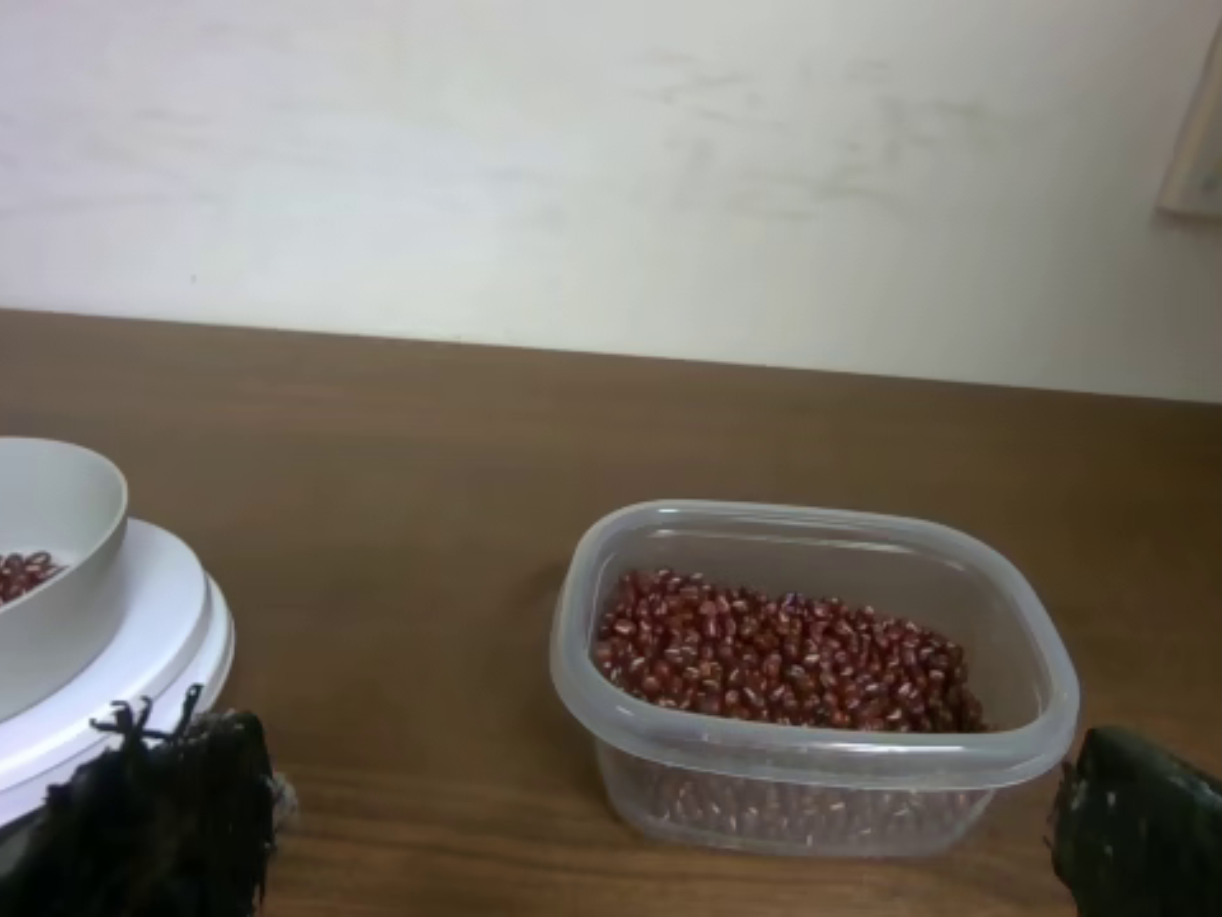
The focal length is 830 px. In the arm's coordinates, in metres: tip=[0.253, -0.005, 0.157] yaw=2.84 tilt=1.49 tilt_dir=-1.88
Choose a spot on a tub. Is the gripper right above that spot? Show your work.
Tub: at (813, 742)
Where the gripper would land: below the image
Error right in the image ≈ 0.042 m
Error up in the image ≈ 0.090 m
Image right, in the arm's axes = (cos(yaw), sin(yaw)) = (cos(2.84), sin(2.84)) = (-0.955, 0.297)
Image up, in the arm's axes = (-sin(yaw), cos(yaw)) = (-0.297, -0.955)
Move = error right × image right + error up × image up = 0.042 × (-0.955, 0.297) + 0.090 × (-0.297, -0.955) = (-0.067, -0.073) m
Goal = tip + move = (0.253, -0.005) + (-0.067, -0.073) = (0.186, -0.078) m
Length of the move = √((-0.067)² + (-0.073)²) = 0.099 m
Lined up (within 0.02 m)? 0.099 ≥ 0.02, so no
